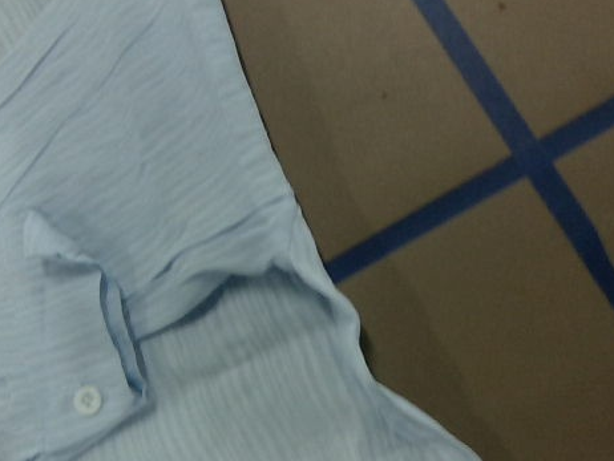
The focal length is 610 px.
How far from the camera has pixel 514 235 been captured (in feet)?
0.76

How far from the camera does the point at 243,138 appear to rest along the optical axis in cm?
24.8

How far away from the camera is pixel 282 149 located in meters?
0.26

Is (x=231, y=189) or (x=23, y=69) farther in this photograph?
(x=23, y=69)

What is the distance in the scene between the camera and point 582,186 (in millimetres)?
227

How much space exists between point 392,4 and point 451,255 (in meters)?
0.10

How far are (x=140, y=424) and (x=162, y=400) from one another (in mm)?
15

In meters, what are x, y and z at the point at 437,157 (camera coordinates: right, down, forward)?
(0.051, -0.028, 0.241)

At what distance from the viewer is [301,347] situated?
0.25 metres

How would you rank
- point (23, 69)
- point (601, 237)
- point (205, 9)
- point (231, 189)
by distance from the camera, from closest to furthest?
point (601, 237) < point (231, 189) < point (205, 9) < point (23, 69)

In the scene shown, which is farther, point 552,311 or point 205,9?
point 205,9

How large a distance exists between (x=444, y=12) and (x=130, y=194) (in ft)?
0.50

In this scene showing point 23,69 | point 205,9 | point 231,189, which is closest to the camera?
point 231,189

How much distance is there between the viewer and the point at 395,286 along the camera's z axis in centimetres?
24.0

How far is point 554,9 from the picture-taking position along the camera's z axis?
0.24m

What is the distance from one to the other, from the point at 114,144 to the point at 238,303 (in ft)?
0.31

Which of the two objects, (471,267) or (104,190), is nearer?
(471,267)

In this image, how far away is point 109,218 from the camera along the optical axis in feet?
0.90

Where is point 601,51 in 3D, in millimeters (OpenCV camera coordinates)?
(108, -66, 230)

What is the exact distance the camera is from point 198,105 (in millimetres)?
260

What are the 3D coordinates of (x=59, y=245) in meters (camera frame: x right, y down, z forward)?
(-0.114, 0.007, 0.279)

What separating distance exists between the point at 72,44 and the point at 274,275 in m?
0.15

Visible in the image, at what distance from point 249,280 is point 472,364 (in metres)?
0.09
